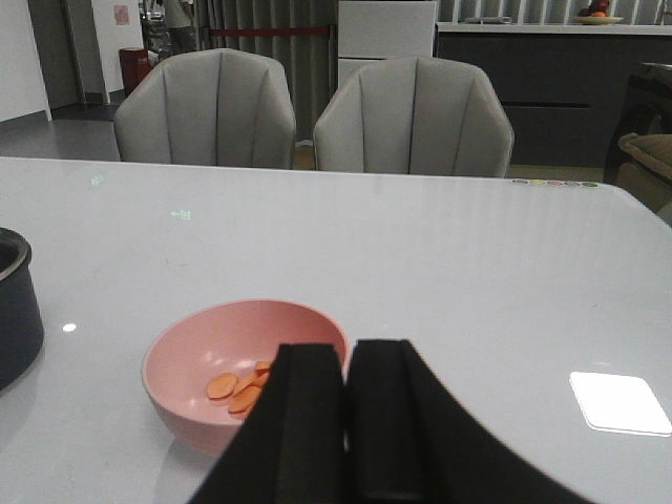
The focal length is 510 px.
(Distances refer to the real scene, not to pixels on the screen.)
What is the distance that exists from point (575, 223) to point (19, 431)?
0.647 meters

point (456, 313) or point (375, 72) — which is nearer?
point (456, 313)

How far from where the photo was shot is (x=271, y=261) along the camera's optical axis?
586 mm

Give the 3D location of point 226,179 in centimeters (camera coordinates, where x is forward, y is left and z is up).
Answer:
(86.7, 19.2, 10.5)

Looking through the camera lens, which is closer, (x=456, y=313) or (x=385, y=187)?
(x=456, y=313)

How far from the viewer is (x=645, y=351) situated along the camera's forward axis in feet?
1.440

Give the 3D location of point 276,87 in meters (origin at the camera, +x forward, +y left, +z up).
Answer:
(1.248, 0.154, 0.371)

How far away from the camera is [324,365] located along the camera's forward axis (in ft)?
0.333

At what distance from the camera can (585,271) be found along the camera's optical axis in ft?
1.868

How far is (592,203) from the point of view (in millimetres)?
756

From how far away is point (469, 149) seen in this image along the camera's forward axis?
1169 millimetres

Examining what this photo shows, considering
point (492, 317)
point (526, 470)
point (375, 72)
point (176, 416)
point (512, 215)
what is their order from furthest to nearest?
point (375, 72)
point (512, 215)
point (492, 317)
point (176, 416)
point (526, 470)

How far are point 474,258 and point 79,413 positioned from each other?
1.380ft

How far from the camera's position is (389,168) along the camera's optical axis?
1252 millimetres

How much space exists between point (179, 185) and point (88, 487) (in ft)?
1.932

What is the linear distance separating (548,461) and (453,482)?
1.016ft

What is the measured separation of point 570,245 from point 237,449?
0.626 metres

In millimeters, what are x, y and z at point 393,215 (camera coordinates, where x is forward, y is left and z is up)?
(718, -74, 36)

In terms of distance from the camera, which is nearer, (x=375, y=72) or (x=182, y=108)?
(x=375, y=72)

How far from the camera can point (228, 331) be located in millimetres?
389

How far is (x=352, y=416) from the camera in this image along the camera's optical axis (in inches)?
3.64

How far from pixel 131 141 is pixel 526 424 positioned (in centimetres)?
116.4

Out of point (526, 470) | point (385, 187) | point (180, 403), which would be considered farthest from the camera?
point (385, 187)
